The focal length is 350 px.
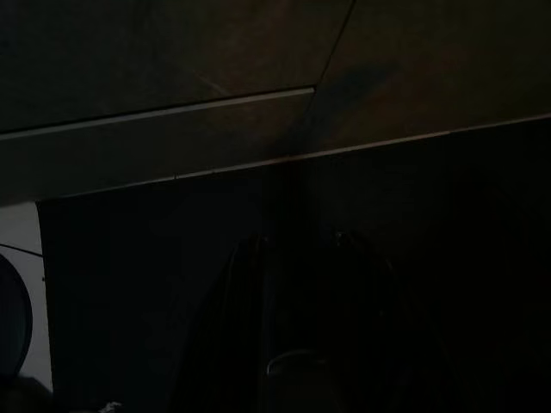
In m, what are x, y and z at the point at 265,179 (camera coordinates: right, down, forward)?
(-0.023, -0.045, 0.660)

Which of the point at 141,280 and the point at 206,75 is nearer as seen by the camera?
the point at 206,75

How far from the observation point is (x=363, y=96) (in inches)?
16.72

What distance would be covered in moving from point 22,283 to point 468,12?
73.7 centimetres

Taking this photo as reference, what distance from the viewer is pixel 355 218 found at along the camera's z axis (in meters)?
0.67

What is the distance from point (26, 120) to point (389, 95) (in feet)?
1.29

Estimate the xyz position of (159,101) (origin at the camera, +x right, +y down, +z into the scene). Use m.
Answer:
(-0.114, -0.098, 0.337)

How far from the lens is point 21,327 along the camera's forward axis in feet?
1.89

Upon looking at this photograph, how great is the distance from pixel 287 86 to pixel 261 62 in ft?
0.19

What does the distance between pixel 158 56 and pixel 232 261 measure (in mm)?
233

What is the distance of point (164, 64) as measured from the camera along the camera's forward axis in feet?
0.92

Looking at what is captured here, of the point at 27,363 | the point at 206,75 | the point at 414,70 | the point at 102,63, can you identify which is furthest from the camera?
the point at 27,363

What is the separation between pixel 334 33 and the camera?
287 millimetres

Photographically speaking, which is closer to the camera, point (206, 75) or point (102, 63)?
point (102, 63)

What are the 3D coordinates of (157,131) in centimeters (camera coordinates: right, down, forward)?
(-13.9, -8.4, 40.6)

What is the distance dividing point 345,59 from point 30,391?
674mm

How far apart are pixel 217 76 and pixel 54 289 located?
515 millimetres

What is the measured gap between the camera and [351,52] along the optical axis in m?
0.32

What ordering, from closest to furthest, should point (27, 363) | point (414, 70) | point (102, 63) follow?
point (102, 63) → point (414, 70) → point (27, 363)

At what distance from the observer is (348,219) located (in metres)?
0.67

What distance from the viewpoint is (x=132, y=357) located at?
0.60 metres

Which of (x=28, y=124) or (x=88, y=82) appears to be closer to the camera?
(x=88, y=82)

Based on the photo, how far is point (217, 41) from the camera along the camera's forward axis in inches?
10.51
